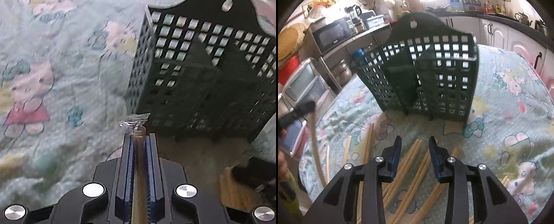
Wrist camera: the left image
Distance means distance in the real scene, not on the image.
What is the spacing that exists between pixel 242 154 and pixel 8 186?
26.5cm

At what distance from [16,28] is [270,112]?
0.384 meters

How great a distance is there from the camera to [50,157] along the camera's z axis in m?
0.229

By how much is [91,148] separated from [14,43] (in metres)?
0.202

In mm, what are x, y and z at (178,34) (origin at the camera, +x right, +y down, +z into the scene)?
(45, -84, 261)

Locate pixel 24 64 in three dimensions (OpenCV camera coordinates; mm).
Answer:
(-150, -60, 303)

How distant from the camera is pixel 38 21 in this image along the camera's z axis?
369 mm

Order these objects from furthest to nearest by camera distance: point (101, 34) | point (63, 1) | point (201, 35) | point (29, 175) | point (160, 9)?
1. point (63, 1)
2. point (101, 34)
3. point (201, 35)
4. point (160, 9)
5. point (29, 175)

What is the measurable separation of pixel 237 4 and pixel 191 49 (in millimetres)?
73

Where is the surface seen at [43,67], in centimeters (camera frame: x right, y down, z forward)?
(-12.4, -5.6, 30.8)

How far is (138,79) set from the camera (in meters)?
0.252

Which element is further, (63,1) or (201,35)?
(63,1)

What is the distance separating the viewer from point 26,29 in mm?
350

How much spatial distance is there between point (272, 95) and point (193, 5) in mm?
132

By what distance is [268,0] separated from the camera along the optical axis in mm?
689

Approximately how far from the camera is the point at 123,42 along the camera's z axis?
0.383 metres

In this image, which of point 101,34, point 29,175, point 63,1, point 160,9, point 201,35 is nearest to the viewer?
point 29,175

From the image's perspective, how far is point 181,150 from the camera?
0.279 metres

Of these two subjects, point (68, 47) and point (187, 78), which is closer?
point (187, 78)

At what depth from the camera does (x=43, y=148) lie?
0.235 metres

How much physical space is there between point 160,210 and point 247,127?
257 mm

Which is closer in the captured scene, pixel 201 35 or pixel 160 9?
pixel 160 9

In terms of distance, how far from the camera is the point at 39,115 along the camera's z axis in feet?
0.857
